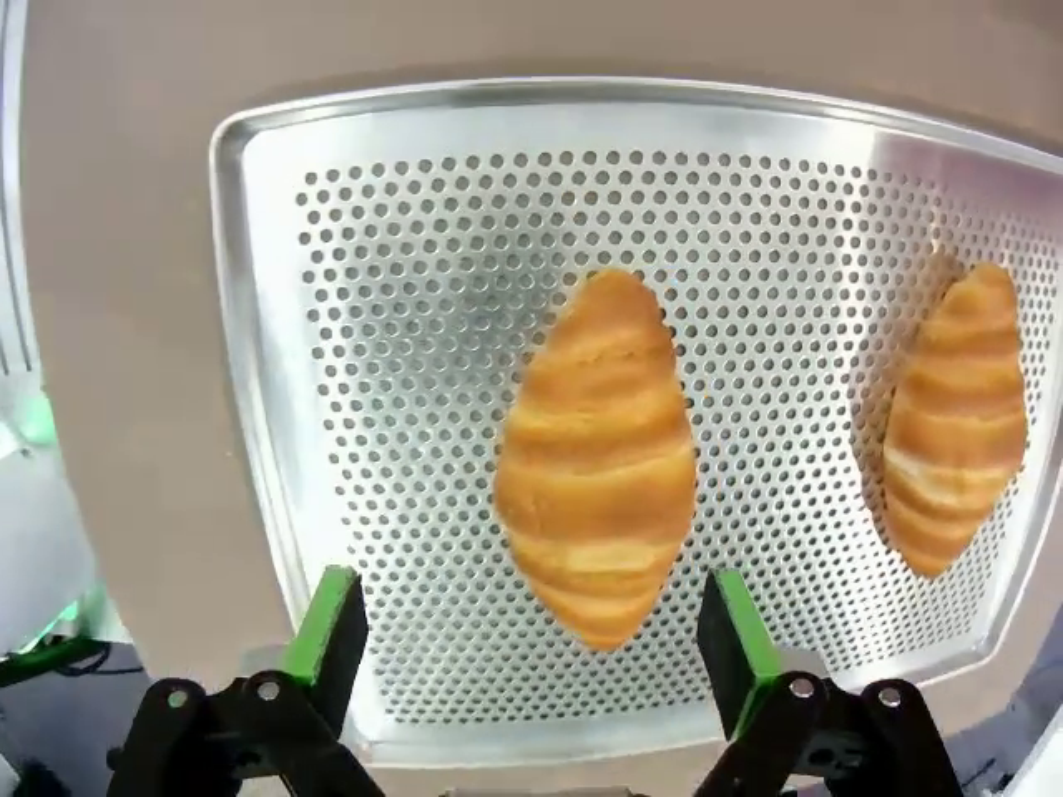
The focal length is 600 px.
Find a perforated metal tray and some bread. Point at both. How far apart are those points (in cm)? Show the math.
Perforated metal tray: pixel (407, 233), depth ~ 19.7 cm
Bread: pixel (595, 477), depth ~ 18.2 cm
Difference across the image ~ 10.2 cm
Depth difference = 19.7 - 18.2 = 1.5 cm
Straight-line distance = sqrt(difference across the image**2 + depth difference**2) = sqrt(10.2**2 + 1.5**2) = 10.3 cm
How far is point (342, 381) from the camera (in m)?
0.213
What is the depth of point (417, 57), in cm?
17.8
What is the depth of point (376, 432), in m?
0.221
